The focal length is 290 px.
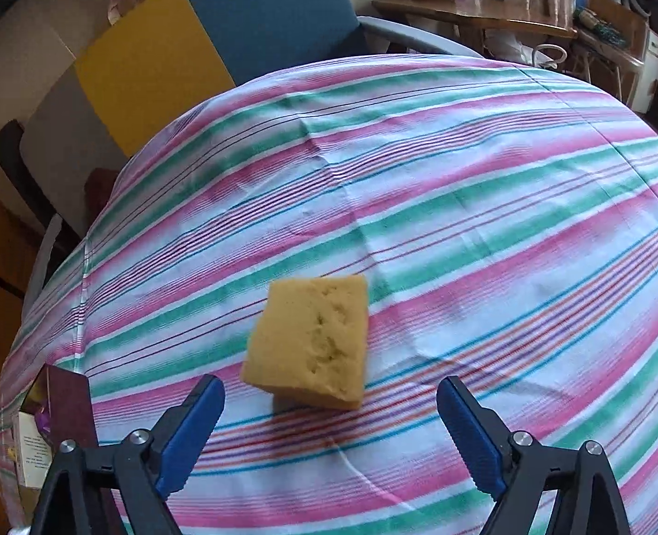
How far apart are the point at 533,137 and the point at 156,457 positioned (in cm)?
34.3

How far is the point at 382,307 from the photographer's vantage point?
0.168m

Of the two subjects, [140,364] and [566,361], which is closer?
[566,361]

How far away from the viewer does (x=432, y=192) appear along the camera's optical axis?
200mm

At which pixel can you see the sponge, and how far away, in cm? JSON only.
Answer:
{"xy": [311, 341], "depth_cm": 13.6}

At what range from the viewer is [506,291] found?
0.151 metres

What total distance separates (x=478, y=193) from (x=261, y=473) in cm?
24.1

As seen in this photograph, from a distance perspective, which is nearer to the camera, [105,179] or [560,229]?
[560,229]

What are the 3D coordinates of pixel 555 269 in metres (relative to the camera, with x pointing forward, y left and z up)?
(0.147, -0.151, 0.003)

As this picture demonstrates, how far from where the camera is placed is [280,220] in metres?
0.225

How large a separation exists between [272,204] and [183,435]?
19.8 centimetres

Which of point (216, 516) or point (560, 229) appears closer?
point (216, 516)

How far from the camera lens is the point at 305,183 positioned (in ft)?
0.783

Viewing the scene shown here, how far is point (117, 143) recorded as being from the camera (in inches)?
23.68

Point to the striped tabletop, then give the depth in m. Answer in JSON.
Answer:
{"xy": [471, 204], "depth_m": 0.187}

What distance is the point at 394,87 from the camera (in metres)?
0.268

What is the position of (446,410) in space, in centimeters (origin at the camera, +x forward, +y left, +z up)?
(9.4, -4.6, -5.4)

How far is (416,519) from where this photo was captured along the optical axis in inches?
3.94
